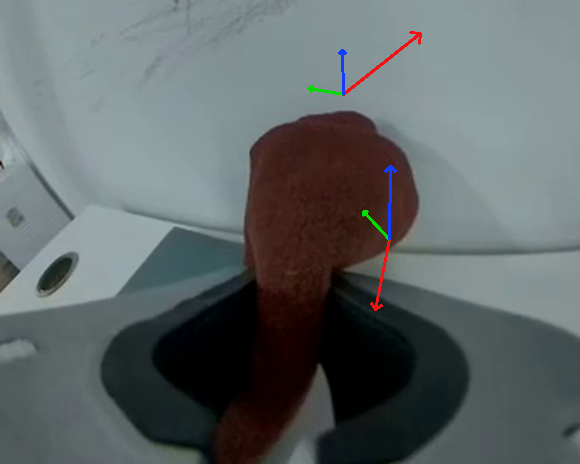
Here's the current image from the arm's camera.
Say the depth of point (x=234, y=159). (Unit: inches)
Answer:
Approximately 6.9in.
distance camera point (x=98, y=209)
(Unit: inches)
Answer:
Around 14.3in.
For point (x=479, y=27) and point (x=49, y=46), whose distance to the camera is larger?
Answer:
The more distant is point (x=49, y=46).
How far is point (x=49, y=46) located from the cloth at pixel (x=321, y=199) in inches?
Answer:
About 13.2in.
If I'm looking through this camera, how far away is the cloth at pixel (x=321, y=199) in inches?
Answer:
It's roughly 4.2in from the lens.
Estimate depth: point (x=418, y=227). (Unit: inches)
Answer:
I'd say 6.0in.
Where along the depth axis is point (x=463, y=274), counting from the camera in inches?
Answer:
About 5.5in from the camera.
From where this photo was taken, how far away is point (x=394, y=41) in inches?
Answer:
Estimated at 3.2in.
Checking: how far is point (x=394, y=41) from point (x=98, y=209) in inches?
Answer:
It comes to 17.4in.
